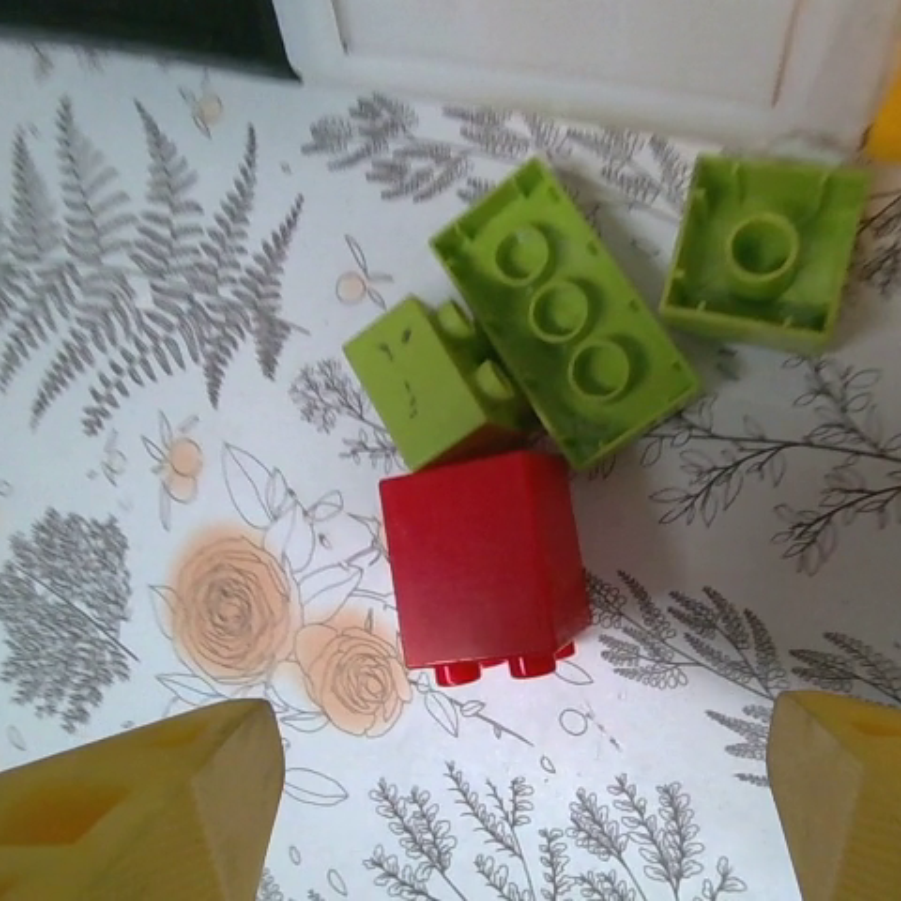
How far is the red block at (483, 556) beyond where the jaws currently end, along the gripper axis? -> 0.049 metres
